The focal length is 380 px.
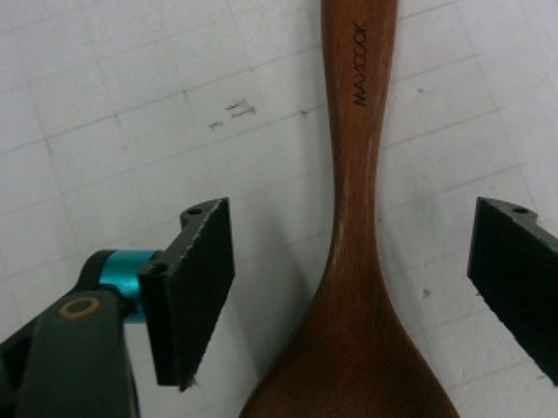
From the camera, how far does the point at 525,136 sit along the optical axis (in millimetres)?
116

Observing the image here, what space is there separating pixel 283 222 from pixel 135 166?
0.051 metres

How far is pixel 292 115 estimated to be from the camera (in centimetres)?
12.3

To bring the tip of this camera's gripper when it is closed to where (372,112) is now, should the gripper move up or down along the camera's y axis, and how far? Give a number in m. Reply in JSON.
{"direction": "up", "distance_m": 0.034}

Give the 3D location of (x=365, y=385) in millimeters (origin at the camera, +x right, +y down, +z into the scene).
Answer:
(24, 49, 104)

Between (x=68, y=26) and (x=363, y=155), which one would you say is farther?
(x=68, y=26)

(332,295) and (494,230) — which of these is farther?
(332,295)

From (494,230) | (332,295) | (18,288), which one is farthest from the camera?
(18,288)

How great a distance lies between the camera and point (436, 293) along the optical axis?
11.5cm

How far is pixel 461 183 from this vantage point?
0.383 ft

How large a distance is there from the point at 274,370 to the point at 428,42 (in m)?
0.113

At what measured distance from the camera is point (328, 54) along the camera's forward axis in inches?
4.43

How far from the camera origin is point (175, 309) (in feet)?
0.220

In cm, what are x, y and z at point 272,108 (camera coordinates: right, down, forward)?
(-0.2, -3.3, 12.3)

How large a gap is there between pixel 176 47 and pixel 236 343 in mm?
98

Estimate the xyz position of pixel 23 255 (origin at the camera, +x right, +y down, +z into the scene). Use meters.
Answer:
(-0.081, 0.015, 0.128)

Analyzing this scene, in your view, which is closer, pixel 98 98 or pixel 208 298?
pixel 208 298

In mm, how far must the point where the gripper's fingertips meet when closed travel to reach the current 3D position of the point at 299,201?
18

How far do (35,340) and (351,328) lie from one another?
0.074 meters

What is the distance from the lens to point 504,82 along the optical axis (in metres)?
0.117

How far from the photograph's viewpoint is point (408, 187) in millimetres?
118

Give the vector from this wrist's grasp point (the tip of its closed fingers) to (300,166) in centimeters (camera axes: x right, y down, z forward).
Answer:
(-1.2, -2.0, 1.0)

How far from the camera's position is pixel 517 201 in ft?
0.377

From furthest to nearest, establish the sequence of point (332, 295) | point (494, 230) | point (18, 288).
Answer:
point (18, 288)
point (332, 295)
point (494, 230)

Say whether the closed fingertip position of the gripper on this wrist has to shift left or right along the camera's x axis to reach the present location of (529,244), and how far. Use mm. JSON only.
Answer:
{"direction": "right", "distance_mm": 29}

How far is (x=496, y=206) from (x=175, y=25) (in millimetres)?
113

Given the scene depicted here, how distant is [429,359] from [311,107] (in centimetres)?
8.8
